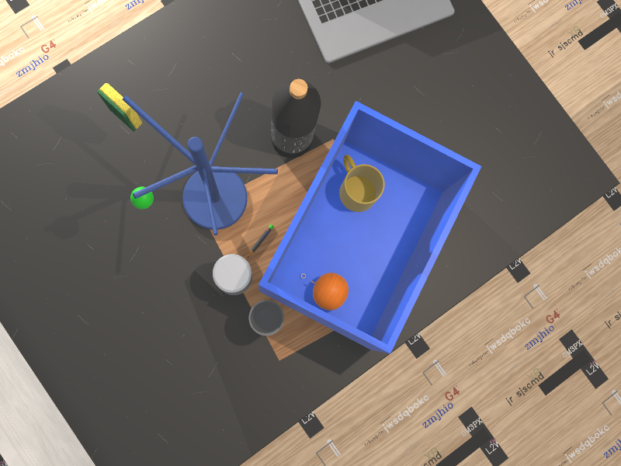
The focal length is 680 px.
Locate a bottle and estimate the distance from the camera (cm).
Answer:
[294, 117], 120.9 cm

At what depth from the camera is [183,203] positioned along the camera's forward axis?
1415 mm

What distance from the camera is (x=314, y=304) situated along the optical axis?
4.636ft

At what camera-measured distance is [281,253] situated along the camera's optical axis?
3.953 feet

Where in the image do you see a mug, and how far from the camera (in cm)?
(360, 186), 145.0 cm

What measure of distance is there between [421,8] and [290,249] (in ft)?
1.998

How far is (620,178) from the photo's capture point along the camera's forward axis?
2176mm

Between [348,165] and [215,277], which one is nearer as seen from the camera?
[215,277]

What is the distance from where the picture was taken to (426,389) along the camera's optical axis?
6.703 ft

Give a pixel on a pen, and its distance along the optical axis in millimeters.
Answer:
(261,240), 1418 millimeters

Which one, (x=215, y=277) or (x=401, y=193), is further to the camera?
(x=401, y=193)

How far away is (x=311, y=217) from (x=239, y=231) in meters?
0.154

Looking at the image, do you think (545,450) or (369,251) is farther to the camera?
(545,450)

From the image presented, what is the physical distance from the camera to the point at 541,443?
2044 millimetres

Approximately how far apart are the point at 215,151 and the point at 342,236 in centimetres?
36.4

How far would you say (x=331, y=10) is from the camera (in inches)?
58.83

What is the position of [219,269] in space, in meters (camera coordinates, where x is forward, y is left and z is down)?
(1.303, 0.174, 0.070)

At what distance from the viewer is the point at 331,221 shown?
1439 millimetres

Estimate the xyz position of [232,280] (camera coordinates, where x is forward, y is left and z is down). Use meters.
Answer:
(1.302, 0.149, 0.091)

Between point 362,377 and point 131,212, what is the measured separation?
0.940 metres

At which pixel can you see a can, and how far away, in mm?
(232, 274), 1304 mm
